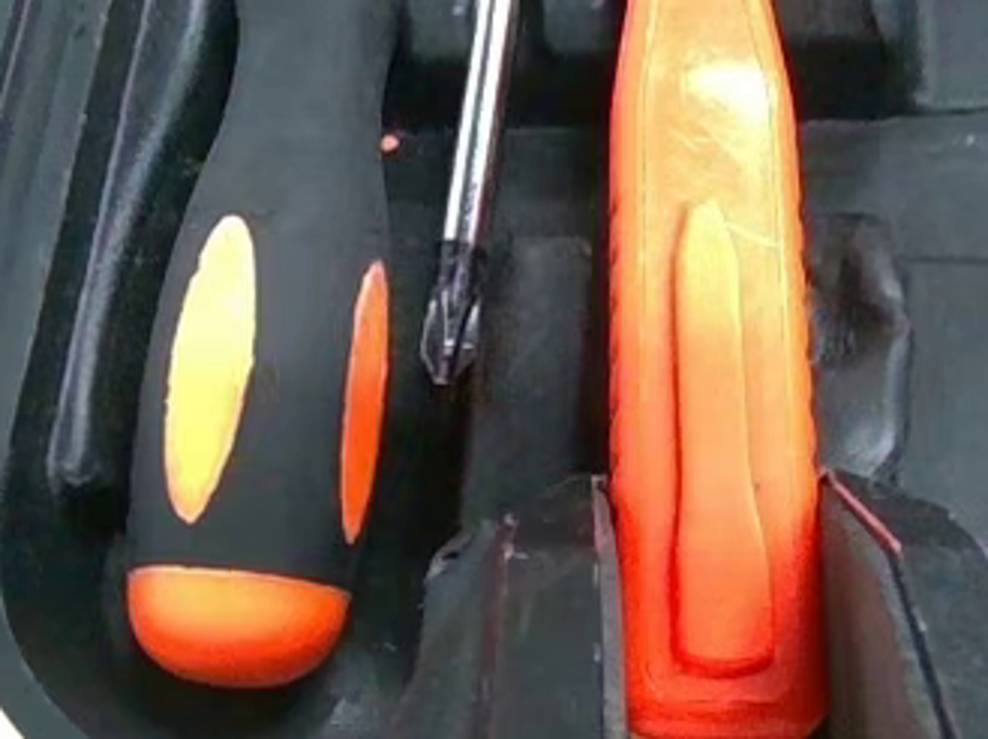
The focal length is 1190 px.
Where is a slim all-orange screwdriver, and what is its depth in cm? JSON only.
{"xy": [707, 304], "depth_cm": 9.6}
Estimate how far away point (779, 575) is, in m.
0.089
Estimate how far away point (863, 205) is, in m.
0.125
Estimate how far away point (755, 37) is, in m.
0.108
